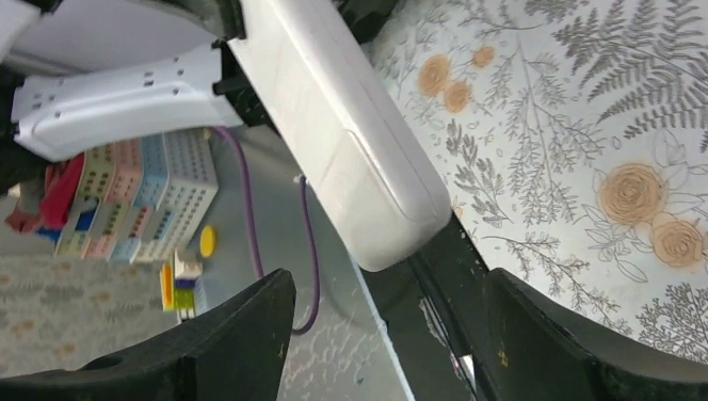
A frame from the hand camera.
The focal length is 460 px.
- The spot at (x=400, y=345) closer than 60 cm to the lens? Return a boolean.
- true
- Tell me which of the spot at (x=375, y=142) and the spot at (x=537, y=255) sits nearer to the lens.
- the spot at (x=375, y=142)
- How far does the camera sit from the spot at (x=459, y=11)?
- 41.7 cm
